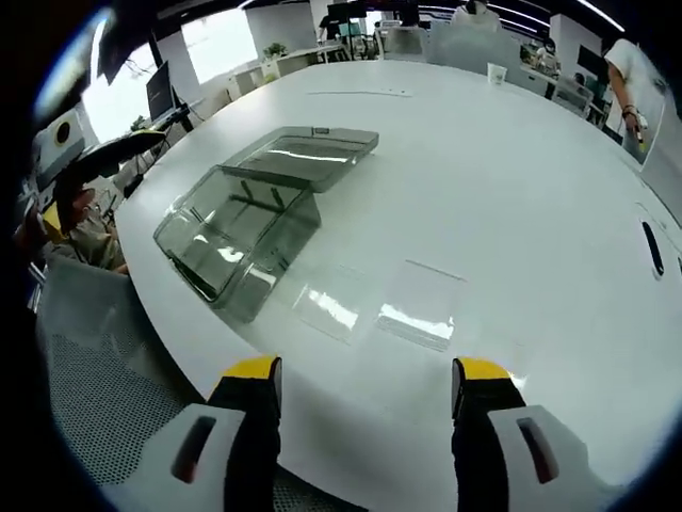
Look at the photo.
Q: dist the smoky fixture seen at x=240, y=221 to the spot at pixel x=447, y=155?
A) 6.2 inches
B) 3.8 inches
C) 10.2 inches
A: C) 10.2 inches
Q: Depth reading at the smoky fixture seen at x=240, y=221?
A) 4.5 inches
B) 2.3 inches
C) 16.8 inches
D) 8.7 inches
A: D) 8.7 inches
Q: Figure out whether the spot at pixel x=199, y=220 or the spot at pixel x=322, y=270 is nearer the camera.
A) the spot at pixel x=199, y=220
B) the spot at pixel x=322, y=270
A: B) the spot at pixel x=322, y=270
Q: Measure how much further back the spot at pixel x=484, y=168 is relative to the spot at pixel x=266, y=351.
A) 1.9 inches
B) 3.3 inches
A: B) 3.3 inches
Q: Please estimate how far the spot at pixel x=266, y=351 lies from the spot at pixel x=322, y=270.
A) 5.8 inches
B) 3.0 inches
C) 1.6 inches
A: B) 3.0 inches
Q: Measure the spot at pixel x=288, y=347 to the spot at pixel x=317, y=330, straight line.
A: 1.0 inches
